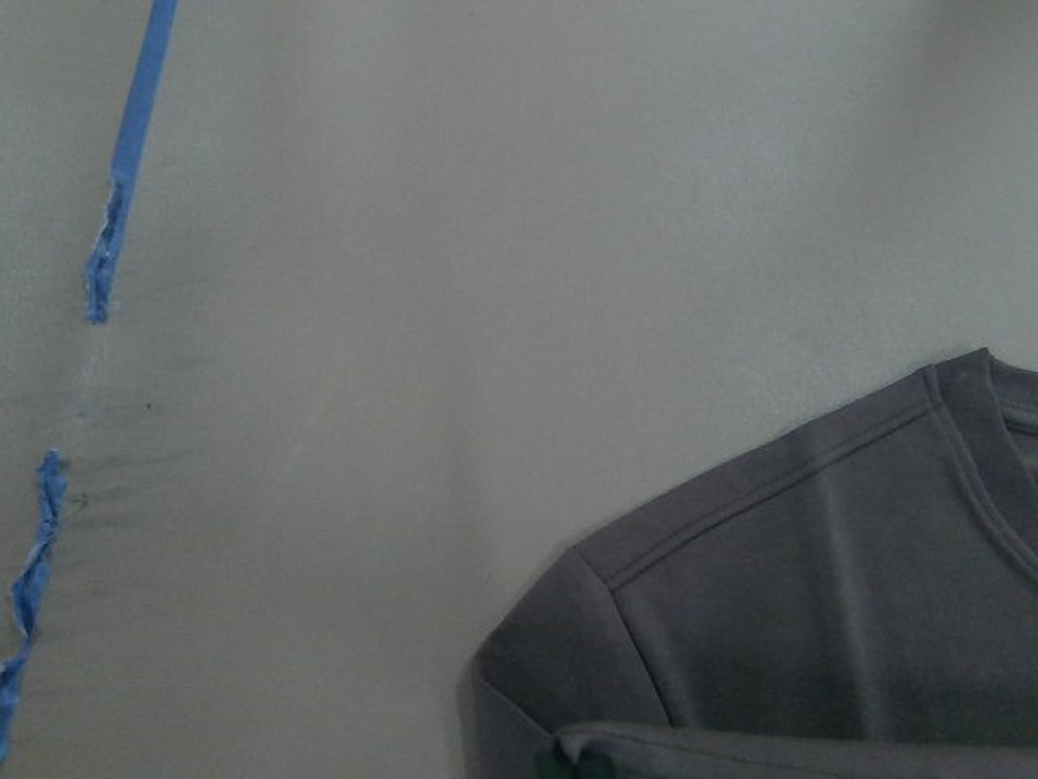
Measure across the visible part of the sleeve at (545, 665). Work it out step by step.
Real size ≈ 4.8 cm
Edge pixels: (476, 693), (628, 632)
Apparent size = sqrt((628 - 476)^2 + (693 - 632)^2) = 164 px
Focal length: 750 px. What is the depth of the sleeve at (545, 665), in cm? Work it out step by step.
Depth = focal length * real size / apparent size = 750 * 4.8 / 164 = 22.0 cm
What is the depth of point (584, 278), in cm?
26.5
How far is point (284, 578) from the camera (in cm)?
22.5
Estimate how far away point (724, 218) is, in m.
0.275
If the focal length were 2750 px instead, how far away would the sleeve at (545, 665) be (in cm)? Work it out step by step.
Depth = focal length * real size / apparent size = 2750 * 4.8 / 164 = 80.5 cm
